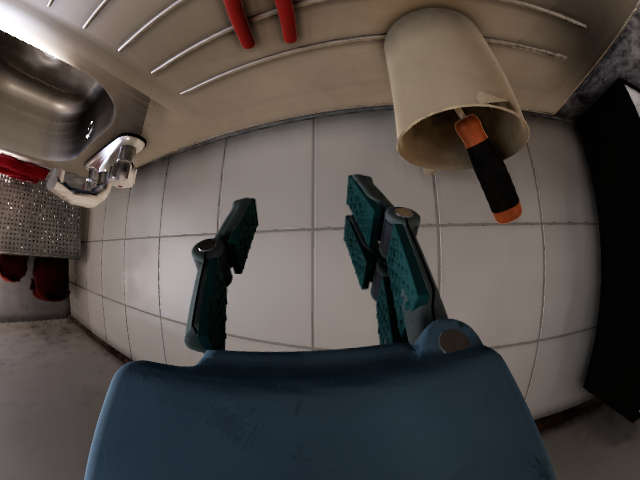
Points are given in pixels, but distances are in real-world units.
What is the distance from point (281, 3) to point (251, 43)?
2.18 inches

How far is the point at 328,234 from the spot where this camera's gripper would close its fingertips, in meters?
0.172

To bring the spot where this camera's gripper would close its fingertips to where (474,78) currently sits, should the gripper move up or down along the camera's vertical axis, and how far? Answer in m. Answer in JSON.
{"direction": "up", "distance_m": 0.093}

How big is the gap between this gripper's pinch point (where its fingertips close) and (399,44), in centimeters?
16.9

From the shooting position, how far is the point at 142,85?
19.7 cm

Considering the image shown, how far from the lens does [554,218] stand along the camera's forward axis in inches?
8.42

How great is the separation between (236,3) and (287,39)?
0.061 metres

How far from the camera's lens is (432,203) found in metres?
0.268

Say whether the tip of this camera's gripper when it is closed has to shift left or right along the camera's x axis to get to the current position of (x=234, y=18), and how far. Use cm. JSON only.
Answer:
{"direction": "left", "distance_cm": 6.1}

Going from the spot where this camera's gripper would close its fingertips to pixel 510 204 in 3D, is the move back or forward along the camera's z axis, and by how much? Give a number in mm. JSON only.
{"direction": "forward", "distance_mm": 29}

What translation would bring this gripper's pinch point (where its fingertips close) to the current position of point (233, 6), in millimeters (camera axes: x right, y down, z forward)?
(-59, -176, -12)

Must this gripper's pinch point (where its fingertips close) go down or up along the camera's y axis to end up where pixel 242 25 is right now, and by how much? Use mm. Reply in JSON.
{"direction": "up", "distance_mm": 175}

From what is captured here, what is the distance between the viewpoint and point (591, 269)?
18.5cm

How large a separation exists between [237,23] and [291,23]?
46 millimetres

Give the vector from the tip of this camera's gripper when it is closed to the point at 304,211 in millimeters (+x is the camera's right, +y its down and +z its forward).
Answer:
(-10, -28, 183)

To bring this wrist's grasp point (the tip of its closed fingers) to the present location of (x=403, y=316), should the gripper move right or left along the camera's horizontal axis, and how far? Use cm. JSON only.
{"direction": "right", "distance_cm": 3.3}

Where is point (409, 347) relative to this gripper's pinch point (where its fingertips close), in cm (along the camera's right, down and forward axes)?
(2.8, 3.1, -8.5)

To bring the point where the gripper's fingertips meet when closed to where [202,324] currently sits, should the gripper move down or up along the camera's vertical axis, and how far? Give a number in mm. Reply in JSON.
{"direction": "down", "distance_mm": 33}

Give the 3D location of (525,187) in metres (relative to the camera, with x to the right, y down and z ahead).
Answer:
(0.270, -0.069, 0.231)

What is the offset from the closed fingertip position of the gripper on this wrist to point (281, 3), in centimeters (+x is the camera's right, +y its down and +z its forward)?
(-2.0, -17.6, -0.8)
